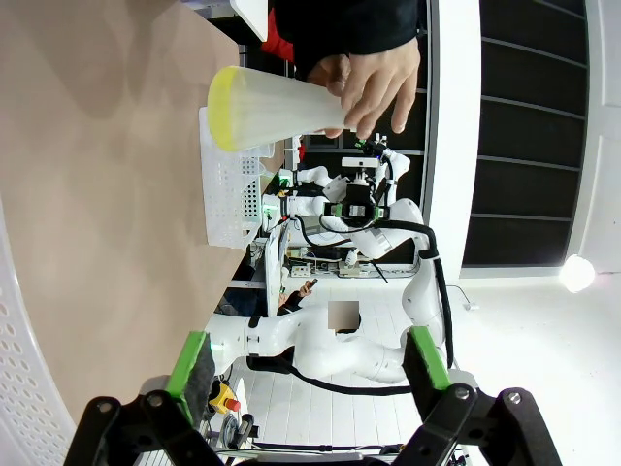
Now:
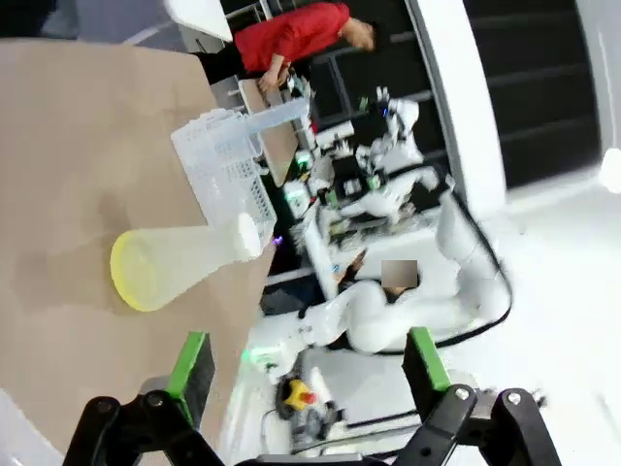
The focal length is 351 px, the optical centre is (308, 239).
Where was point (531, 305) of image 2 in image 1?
hidden
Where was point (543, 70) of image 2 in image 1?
[535, 163]
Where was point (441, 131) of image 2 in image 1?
[420, 191]
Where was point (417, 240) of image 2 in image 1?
[368, 288]
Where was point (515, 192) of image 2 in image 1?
[470, 269]
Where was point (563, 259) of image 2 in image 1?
[500, 343]
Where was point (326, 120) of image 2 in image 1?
[315, 148]
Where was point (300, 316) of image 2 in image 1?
[251, 323]
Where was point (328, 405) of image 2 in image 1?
[245, 417]
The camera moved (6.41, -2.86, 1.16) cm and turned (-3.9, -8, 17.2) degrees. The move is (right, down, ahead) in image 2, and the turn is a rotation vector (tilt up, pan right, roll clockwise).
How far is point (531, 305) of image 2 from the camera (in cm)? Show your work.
Same point in image 1: hidden, so can't triangulate
Estimated depth ≈ 294.5 cm
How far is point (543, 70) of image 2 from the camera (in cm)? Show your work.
Same point in image 1: (535, 163)
Lens distortion: too large to triangulate
Estimated depth ≈ 364.4 cm
